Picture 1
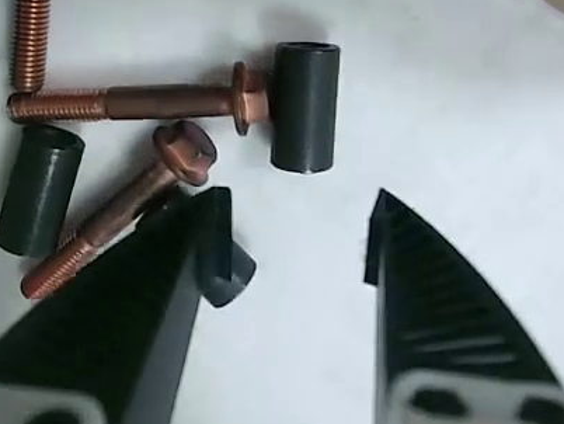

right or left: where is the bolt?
left
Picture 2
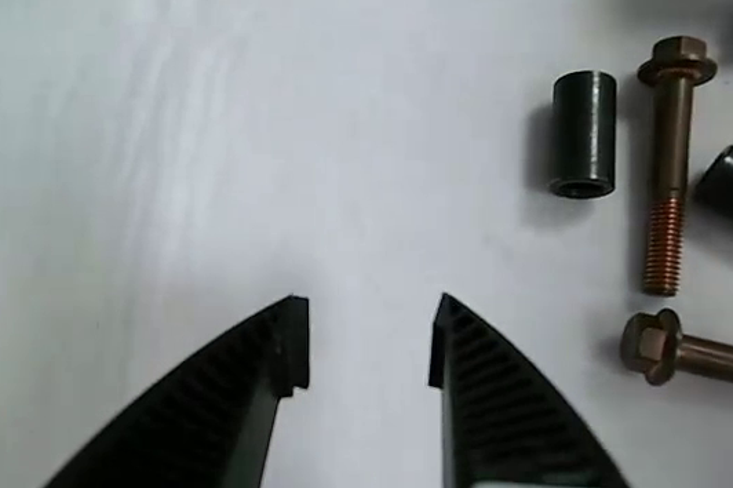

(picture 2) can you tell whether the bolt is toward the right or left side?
right
